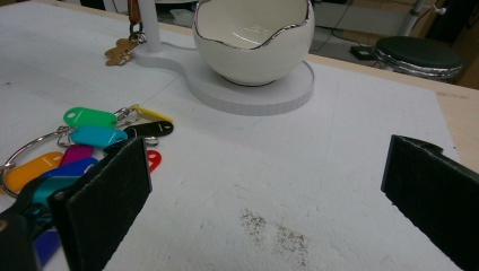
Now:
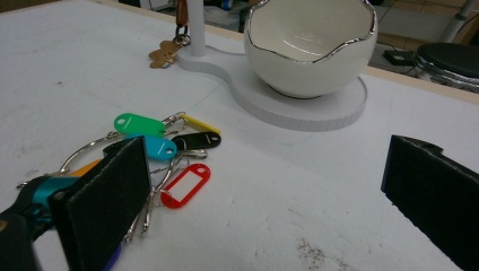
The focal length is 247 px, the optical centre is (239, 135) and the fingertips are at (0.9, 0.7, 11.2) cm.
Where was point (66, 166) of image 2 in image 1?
[11, 161]
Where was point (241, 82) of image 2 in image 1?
[195, 75]
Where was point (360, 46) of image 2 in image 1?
[298, 32]
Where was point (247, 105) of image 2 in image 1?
[200, 95]
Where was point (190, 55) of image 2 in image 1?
[146, 52]
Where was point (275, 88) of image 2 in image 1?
[227, 78]
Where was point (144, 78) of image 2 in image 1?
[99, 75]
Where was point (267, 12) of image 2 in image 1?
[214, 6]
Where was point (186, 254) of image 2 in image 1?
[134, 231]
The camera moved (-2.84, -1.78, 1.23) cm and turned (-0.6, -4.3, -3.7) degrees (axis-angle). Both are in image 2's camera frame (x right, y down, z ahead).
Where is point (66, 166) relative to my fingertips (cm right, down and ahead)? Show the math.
Match in image 1: (11, 161)
Lens distortion: small
Without the rotation = (11, 161) rotated by (0.6, 4.3, 3.7) degrees = (42, 144)
Shift in x = 42 - 66 = -24 px
Pixels from centre = 42 - 239 = -197 px
Depth = (focal length * move right - pixels from centre * move ahead) / shift = (247 * (-2.84) - (-197) * 1.23) / (-24) = (-701.48 - (-242.31)) / (-24) = -459.17 / (-24) = 19.1 cm
Right of the camera ≈ -13.6 cm
Down from the camera ≈ 2.5 cm
From the fingertips = (right, down, depth) - fingertips = (-13.6, 2.5, 19.1) - (0.9, 0.7, 11.2) = (-14.5, 1.8, 7.9) cm
If I closed now, would that point be between the fingertips? no
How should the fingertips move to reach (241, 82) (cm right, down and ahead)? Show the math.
Match in image 1: (195, 75)
Lens distortion: small
Without the rotation = (195, 75) rotated by (0.6, 4.3, 3.7) degrees = (218, 71)
Shift in x = 218 - 241 = -23 px
Pixels from centre = 218 - 239 = -21 px
Depth = (focal length * move right - pixels from centre * move ahead) / shift = (247 * (-2.84) - (-21) * 1.23) / (-23) = (-701.48 - (-25.83)) / (-23) = -675.65 / (-23) = 29.4 cm
Right of the camera = (x - centre x) * depth / focal length = (241 - 239) * 29.4 / 247 = 0.2 cm
Down from the camera = (y - centre y) * depth / focal length = (82 - 135) * 29.4 / 247 = -6.3 cm
From the fingertips = (right, down, depth) - fingertips = (0.2, -6.3, 29.4) - (0.9, 0.7, 11.2) = (-0.7, -7.0, 18.2) cm
If I closed now, would that point be between the fingertips? no
